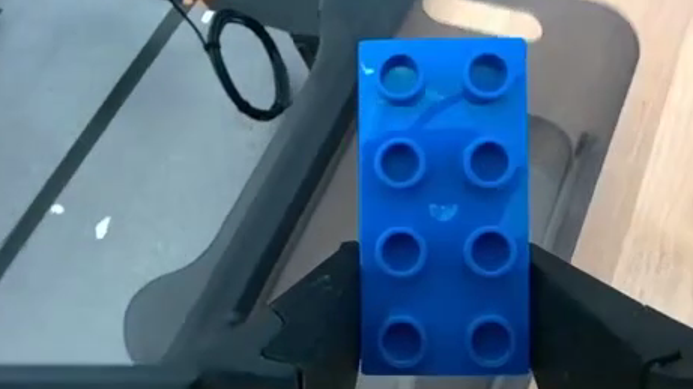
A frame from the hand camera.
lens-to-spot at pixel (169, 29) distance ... 158 cm.
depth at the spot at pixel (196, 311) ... 21 cm.
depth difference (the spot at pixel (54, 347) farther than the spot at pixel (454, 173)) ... 116 cm.
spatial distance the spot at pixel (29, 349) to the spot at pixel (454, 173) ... 147 cm.
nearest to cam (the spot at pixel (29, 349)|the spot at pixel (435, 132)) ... The spot at pixel (435, 132).
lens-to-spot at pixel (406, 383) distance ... 22 cm.
